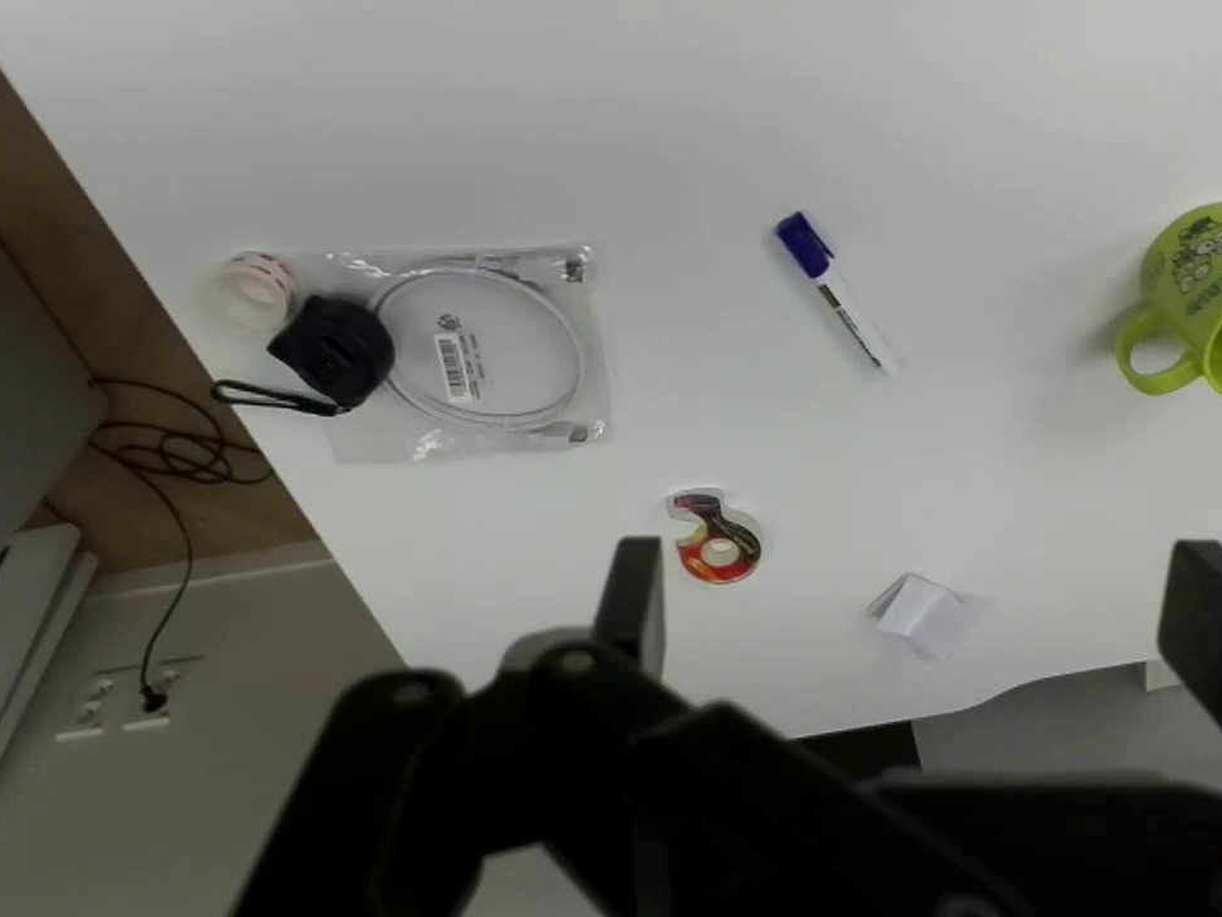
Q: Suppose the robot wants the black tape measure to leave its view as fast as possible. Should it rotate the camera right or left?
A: right
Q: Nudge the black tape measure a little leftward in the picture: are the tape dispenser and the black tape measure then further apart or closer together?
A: further apart
